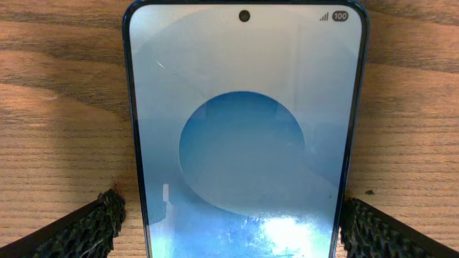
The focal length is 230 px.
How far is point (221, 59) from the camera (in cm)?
7.4
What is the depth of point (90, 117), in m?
0.09
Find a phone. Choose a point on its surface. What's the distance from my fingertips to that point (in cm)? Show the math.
Where the fingertips would meet: pixel (228, 211), depth ≈ 9.5 cm
Phone: pixel (244, 67), depth ≈ 7.4 cm
Ahead = object depth − fingertip depth = 7.4 − 9.5 = -2.1 cm
Right of the fingertips ≈ 0.5 cm
Down from the fingertips ≈ -5.3 cm
Distance = √(ahead² + right² + down²) = √((-2.1)² + 0.5² + (-5.3)²) = 5.7 cm
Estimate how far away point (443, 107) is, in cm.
8.5
